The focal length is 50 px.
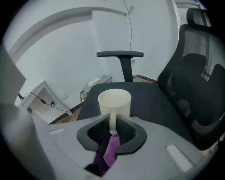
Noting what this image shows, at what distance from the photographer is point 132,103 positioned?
8.72 inches

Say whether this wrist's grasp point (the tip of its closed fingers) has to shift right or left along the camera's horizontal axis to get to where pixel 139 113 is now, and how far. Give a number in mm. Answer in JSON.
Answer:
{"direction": "right", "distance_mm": 109}

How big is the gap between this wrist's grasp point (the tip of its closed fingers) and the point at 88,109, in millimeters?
156

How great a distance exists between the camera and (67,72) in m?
0.581

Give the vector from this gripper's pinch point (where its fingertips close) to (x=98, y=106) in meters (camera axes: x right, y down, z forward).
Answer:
(-0.062, 0.023, 0.113)

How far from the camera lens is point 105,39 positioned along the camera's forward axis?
63.7cm

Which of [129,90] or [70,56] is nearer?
[129,90]

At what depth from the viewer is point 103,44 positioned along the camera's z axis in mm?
664

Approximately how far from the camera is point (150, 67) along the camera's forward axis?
0.836m

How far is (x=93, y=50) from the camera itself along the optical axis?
2.161 ft

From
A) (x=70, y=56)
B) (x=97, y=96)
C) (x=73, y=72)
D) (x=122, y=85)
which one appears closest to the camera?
(x=97, y=96)

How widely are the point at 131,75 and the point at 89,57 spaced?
696 millimetres

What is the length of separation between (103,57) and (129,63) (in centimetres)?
66.6

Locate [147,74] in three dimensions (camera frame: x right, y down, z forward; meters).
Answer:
(0.695, -0.291, 0.962)

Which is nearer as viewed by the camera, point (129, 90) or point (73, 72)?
point (129, 90)

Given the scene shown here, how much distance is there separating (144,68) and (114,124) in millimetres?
1150

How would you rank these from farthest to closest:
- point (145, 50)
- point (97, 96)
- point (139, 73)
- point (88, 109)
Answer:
1. point (139, 73)
2. point (145, 50)
3. point (97, 96)
4. point (88, 109)

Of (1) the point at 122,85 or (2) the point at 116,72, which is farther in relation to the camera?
(2) the point at 116,72

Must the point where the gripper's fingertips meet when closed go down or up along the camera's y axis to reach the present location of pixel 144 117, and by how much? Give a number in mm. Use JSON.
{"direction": "down", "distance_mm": 55}

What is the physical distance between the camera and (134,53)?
22.7cm

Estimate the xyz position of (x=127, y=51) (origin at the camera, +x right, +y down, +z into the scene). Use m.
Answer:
(0.071, -0.187, 0.228)

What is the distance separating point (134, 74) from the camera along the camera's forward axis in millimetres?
1143

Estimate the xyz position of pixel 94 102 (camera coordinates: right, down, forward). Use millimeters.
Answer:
(-90, 63, 240)

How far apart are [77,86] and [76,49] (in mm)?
544

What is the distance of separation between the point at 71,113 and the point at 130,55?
1.185m

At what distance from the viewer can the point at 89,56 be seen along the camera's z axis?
0.661m

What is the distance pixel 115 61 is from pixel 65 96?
103.9 centimetres
